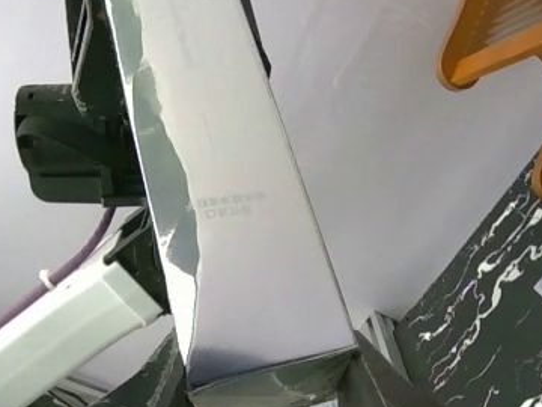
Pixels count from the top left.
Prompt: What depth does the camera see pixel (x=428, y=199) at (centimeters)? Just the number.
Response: 72.5

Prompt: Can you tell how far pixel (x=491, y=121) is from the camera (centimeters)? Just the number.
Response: 68.6

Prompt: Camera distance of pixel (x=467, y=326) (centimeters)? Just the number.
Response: 59.4

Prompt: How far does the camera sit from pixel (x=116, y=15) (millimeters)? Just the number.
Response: 163

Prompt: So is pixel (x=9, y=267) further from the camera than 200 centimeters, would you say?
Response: No

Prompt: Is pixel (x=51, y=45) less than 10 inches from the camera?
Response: No

